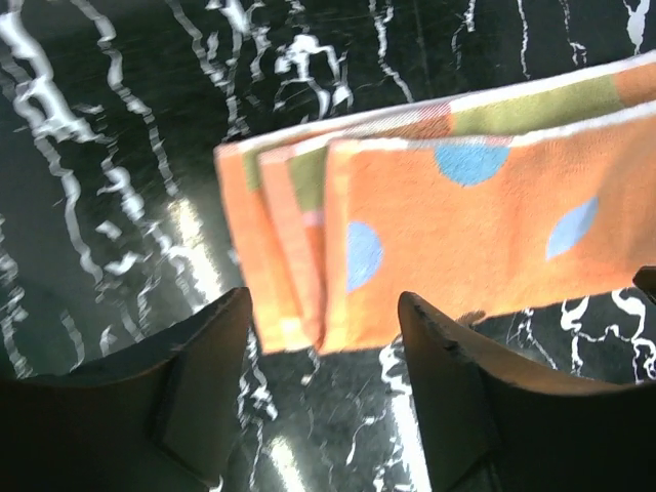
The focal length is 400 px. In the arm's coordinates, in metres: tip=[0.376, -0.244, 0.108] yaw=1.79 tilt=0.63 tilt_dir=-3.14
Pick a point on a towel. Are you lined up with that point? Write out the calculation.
Towel: at (285, 260)
Spot straight below the gripper: (304, 249)
Error right in the image ~ -0.011 m
Error up in the image ~ -0.007 m
Image right, in the arm's axes = (cos(yaw), sin(yaw)) = (cos(1.79), sin(1.79)) = (-0.217, 0.976)
Image up, in the arm's axes = (-sin(yaw), cos(yaw)) = (-0.976, -0.217)
Move = error right * image right + error up * image up = -0.011 * (-0.217, 0.976) + (-0.007) * (-0.976, -0.217) = (0.009, -0.009) m
New position = tip + move = (0.376, -0.244) + (0.009, -0.009) = (0.385, -0.253) m
Distance to move = sqrt(0.009**2 + (-0.009)**2) = 0.013 m
Lined up (within 0.02 m)? 0.013 < 0.02, so yes
